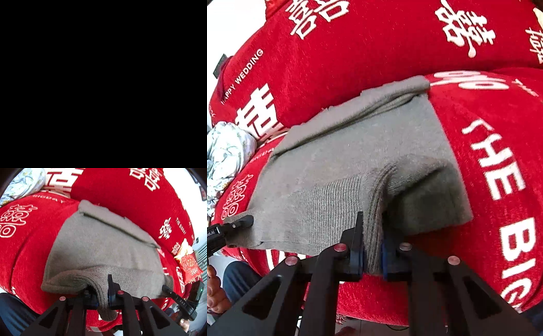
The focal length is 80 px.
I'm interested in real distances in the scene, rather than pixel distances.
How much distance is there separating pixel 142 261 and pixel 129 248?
5.9cm

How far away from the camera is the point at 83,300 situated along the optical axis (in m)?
0.066

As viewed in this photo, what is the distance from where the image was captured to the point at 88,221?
0.211m

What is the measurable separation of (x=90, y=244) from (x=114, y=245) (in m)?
0.065

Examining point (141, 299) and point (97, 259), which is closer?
point (141, 299)

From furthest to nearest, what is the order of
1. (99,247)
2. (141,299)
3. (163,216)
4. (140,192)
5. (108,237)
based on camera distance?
1. (163,216)
2. (140,192)
3. (108,237)
4. (99,247)
5. (141,299)

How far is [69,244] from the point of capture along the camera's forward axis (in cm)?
14.4

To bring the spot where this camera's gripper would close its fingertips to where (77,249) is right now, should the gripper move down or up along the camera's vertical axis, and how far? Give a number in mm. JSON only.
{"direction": "up", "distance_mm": 49}

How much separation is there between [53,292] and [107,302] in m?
0.079

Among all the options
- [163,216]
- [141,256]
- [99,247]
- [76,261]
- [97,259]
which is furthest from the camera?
[163,216]

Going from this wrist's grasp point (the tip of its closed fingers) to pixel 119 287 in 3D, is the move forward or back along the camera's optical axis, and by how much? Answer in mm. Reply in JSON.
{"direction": "back", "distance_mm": 41}

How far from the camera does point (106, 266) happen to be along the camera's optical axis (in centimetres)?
14.2

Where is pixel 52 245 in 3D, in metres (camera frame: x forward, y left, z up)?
(0.141, 0.108, 0.023)

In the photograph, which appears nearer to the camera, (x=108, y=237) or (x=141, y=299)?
(x=141, y=299)

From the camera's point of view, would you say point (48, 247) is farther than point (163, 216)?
No

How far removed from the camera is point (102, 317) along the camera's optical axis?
0.068 m

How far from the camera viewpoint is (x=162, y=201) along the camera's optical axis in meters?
0.350

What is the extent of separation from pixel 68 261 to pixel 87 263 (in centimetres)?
3.5

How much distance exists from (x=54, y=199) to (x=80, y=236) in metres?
0.319

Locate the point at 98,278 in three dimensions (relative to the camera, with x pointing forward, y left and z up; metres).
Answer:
(0.092, 0.006, -0.026)

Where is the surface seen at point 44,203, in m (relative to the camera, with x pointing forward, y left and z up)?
(0.207, 0.247, 0.220)

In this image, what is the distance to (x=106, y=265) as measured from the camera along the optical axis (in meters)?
0.153

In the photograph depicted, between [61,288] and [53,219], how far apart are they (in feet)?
0.671

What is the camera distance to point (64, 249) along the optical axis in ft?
0.443

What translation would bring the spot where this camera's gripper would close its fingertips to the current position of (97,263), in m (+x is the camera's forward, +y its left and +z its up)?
(0.020, 0.013, 0.021)

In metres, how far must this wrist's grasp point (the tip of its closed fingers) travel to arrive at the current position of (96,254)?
0.052

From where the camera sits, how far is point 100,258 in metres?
0.162
